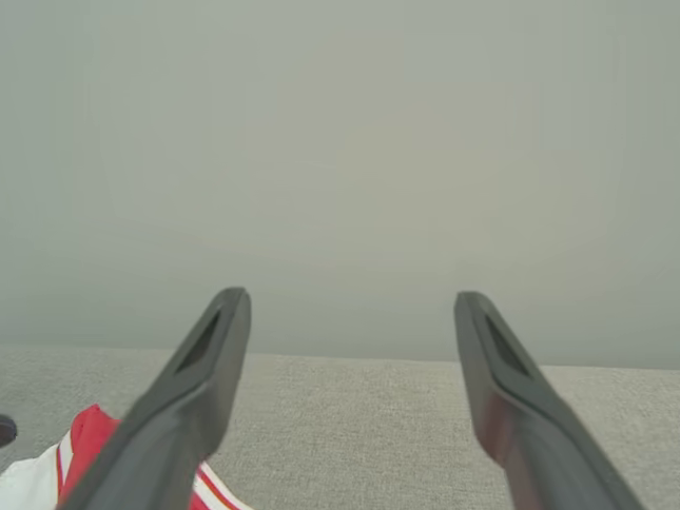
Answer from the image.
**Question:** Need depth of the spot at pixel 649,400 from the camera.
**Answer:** 15.4 inches

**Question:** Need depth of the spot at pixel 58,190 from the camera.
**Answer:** 27.0 inches

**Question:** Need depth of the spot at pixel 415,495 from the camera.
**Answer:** 11.8 inches

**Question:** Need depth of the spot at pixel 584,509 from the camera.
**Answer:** 2.5 inches

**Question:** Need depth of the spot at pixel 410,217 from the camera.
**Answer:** 24.0 inches

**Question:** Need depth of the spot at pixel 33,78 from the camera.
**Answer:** 24.9 inches

